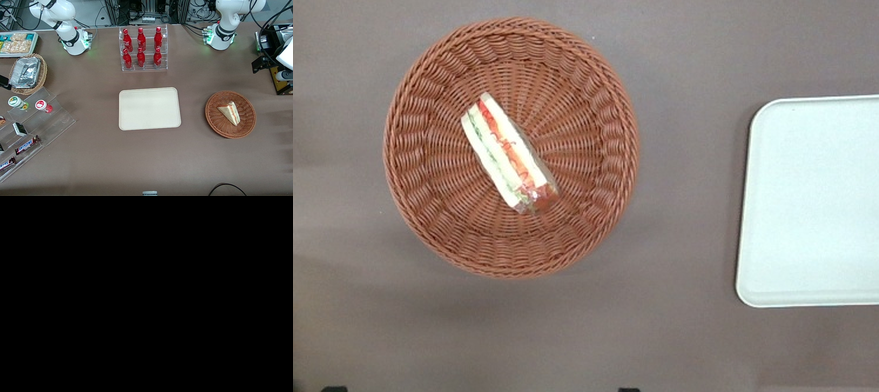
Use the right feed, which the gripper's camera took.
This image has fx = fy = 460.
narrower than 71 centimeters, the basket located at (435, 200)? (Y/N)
Y
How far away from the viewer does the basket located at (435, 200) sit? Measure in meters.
0.579 meters
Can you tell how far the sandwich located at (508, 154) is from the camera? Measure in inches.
18.8 inches
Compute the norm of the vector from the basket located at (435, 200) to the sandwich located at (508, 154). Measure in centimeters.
14.4 centimeters
